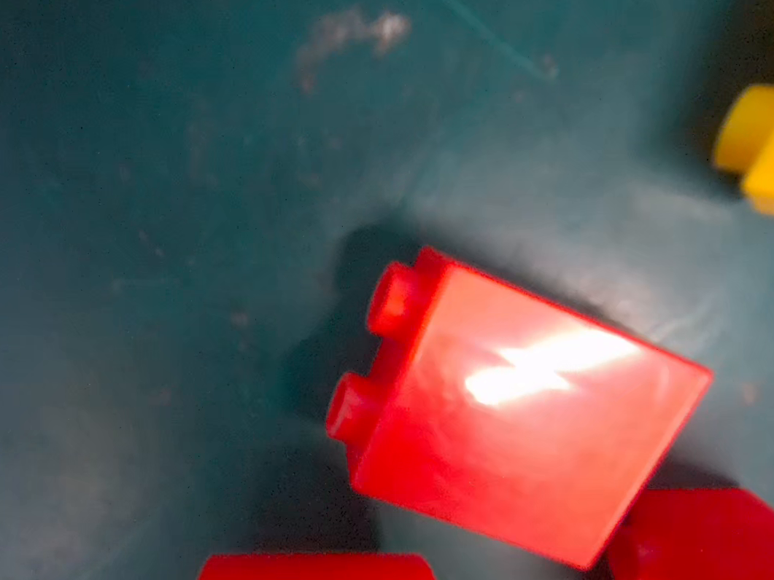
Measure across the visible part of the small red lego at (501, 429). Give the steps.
Actual span ≈ 3.1 cm
Opposite edges: (460, 525), (556, 305)
Span in pixels = √((556 − 460)² + (525 − 305)²) = 240 px
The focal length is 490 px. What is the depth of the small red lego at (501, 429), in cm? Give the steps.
Depth = focal length × actual span / span in pixels = 490 × 3.1 / 240 = 6.3 cm
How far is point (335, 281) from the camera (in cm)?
7.6
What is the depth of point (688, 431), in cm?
8.4
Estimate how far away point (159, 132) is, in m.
0.07
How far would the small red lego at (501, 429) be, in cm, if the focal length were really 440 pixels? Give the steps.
Depth = focal length × actual span / span in pixels = 440 × 3.1 / 240 = 5.7 cm
